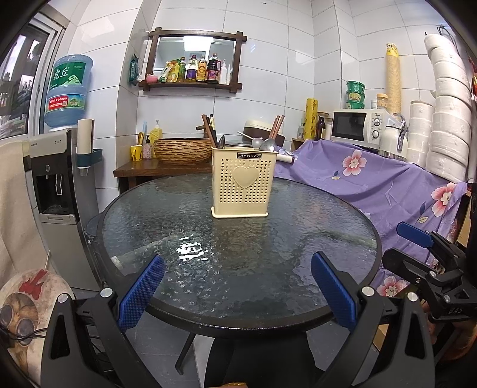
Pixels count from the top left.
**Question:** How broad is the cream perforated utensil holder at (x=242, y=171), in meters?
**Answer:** roughly 0.132 meters

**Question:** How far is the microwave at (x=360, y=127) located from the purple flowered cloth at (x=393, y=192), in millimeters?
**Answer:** roughly 499 millimeters

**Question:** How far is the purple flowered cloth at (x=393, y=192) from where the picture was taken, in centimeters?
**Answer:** roughly 59.2 centimeters

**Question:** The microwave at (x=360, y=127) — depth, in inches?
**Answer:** roughly 34.2 inches

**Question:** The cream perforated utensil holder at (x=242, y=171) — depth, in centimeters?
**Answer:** roughly 38.4 centimeters

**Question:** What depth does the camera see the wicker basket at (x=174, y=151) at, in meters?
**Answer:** roughly 0.908 meters

